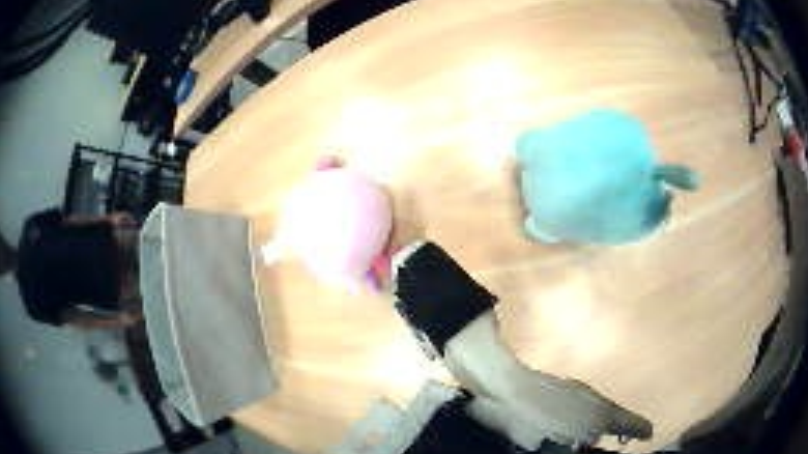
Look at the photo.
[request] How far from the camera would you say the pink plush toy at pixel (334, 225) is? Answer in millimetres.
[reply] It's roughly 208mm from the lens.
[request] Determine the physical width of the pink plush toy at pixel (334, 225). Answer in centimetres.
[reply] About 10.8cm.
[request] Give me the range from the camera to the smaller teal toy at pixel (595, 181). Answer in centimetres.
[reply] It's 12.4cm away.
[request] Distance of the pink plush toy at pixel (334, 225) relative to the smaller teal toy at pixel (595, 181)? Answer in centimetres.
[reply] I get 20.9cm.
